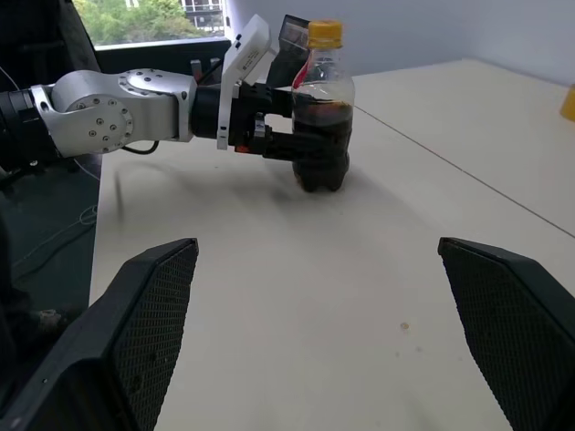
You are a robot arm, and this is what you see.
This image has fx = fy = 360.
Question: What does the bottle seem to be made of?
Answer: It seems to be made of clear plastic.

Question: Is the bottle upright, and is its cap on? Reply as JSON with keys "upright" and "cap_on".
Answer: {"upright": true, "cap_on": true}

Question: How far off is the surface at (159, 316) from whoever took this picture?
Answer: 7.4 centimetres

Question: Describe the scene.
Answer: A white and black robot arm reaches in from the left with its gripper at a bottle of dark liquid on a white table. Two dark gripper fingers frame the near edge of the view. Behind the table are a pale wall and a window with greenery outside.

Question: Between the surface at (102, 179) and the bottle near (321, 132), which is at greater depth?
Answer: The surface at (102, 179)

